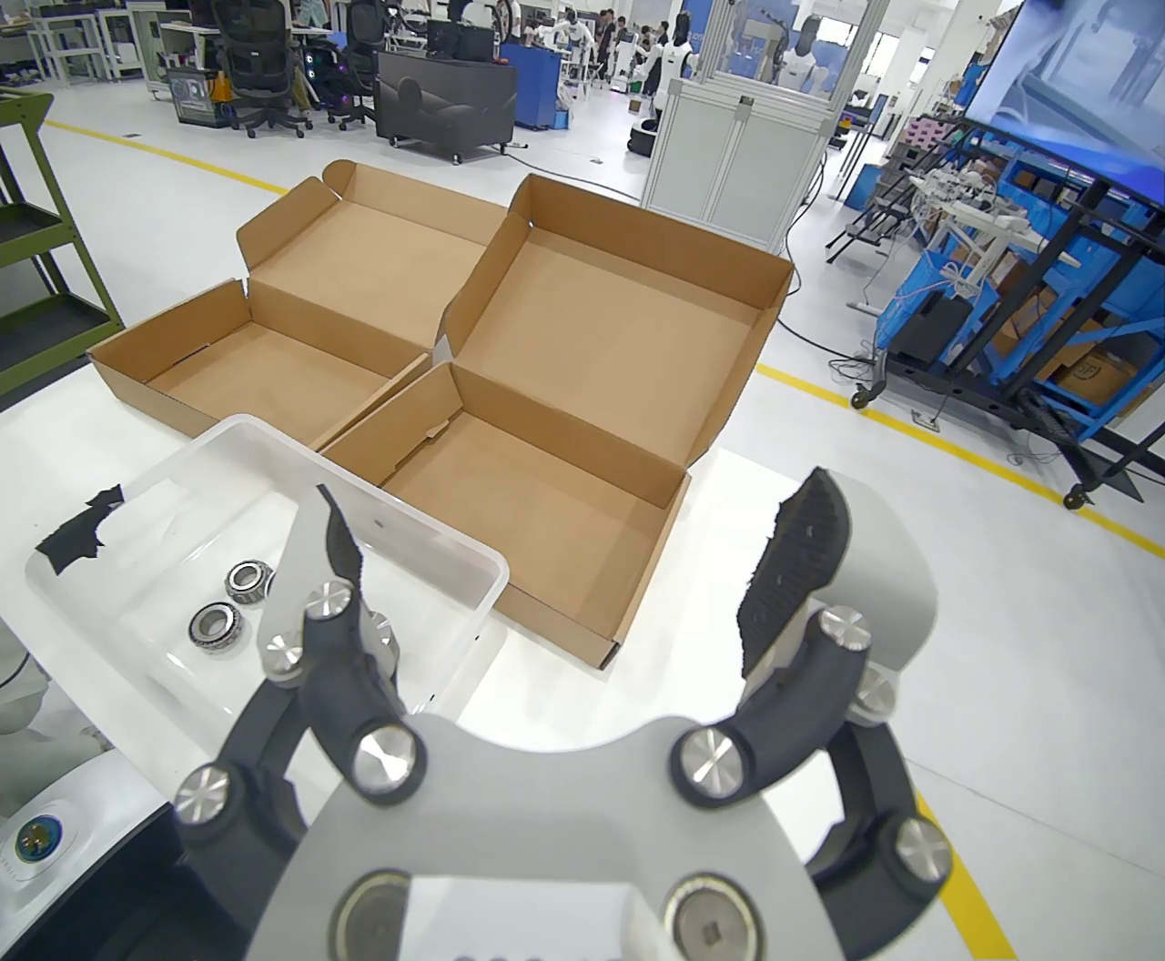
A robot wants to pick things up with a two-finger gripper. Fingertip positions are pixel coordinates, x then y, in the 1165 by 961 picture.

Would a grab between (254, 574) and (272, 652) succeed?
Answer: No

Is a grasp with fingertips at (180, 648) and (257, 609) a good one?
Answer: Yes

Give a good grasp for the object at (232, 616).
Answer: [[212, 589], [222, 673]]

